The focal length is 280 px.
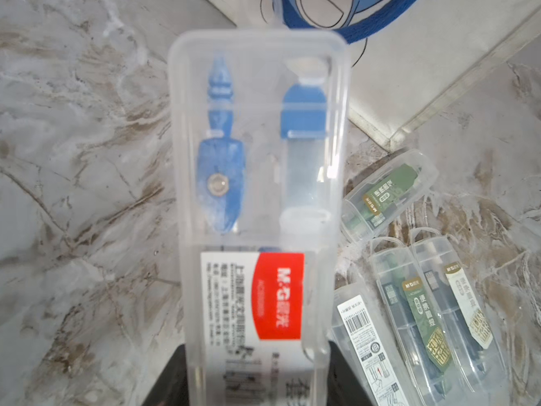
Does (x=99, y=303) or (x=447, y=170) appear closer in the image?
(x=99, y=303)

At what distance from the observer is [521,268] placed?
0.31 metres

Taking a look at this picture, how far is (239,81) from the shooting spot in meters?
0.06

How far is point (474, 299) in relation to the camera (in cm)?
26.9

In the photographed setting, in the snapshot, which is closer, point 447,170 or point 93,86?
point 93,86

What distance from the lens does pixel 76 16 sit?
0.27 metres

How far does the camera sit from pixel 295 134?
0.06m

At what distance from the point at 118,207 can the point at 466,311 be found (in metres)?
0.32

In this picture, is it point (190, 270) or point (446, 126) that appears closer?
point (190, 270)

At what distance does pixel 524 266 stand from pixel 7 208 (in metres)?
0.50

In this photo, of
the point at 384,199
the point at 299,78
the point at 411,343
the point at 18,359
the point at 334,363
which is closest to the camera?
the point at 299,78

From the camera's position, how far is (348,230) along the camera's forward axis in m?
0.27

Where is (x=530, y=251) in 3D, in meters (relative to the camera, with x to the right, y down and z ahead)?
(0.296, 0.052, 0.325)

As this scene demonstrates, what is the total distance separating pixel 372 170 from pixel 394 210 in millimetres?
48

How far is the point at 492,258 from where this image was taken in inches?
12.17

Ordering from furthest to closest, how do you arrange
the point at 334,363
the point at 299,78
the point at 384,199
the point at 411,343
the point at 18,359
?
the point at 384,199, the point at 411,343, the point at 18,359, the point at 334,363, the point at 299,78

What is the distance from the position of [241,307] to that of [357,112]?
0.29 m

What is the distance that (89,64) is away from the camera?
256 millimetres

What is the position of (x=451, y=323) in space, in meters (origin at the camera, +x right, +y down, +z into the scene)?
(0.165, 0.103, 0.259)

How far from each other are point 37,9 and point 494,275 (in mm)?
527

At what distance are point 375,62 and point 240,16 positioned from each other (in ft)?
0.54

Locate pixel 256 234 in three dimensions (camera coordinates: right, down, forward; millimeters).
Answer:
(-3, 7, 67)

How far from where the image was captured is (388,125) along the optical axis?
30.5 cm
